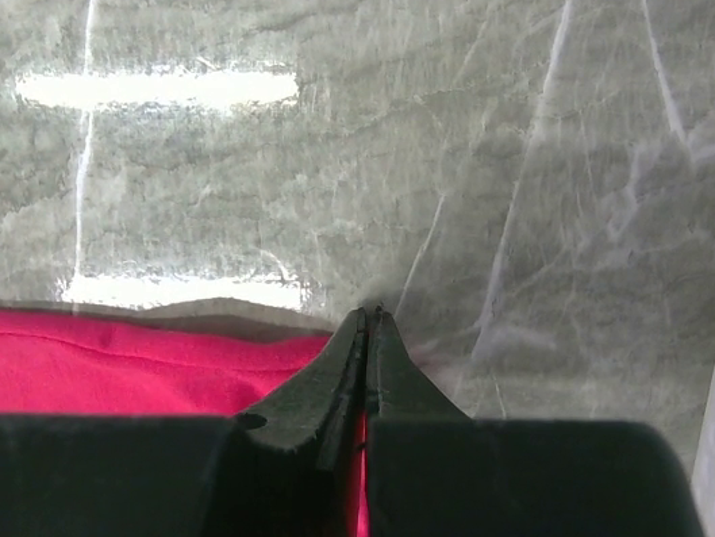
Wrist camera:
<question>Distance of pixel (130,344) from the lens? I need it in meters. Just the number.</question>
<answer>0.161</answer>
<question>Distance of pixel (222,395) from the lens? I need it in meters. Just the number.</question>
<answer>0.164</answer>
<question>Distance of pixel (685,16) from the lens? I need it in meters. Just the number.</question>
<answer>0.114</answer>
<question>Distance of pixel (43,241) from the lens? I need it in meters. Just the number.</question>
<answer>0.157</answer>
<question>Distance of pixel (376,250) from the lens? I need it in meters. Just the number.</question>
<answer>0.145</answer>
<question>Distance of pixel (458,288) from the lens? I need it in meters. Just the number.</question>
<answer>0.145</answer>
